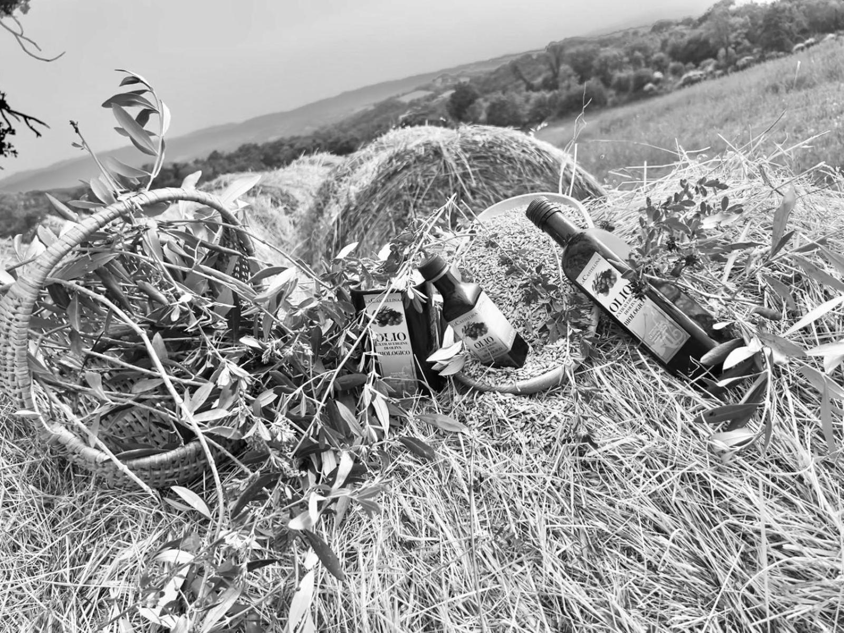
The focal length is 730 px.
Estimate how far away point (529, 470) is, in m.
0.774
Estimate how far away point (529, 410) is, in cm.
81.1
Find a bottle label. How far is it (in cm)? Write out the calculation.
Pixel: (632, 308)
Edge pixels: (586, 266), (678, 349)
Span in the image = sqrt((678 - 586)^2 + (349 - 266)^2) = 124 px
True span ≈ 13.8 cm
Distance = focal length * true span / span in the image = 730 * 13.8 / 124 = 81.2 cm
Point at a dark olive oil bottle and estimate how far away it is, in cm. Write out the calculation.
Pixel: (620, 295)
Edge pixels: (530, 203), (717, 369)
Span in the image = sqrt((717 - 530)^2 + (369 - 203)^2) = 250 px
True span ≈ 27.7 cm
Distance = focal length * true span / span in the image = 730 * 27.7 / 250 = 80.9 cm
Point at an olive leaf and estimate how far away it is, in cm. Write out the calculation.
Pixel: (782, 218)
Edge pixels: (771, 255), (793, 186)
Span in the image = sqrt((793 - 771)^2 + (255 - 186)^2) = 72 px
True span ≈ 7.5 cm
Distance = focal length * true span / span in the image = 730 * 7.5 / 72 = 76.0 cm
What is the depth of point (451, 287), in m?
0.832
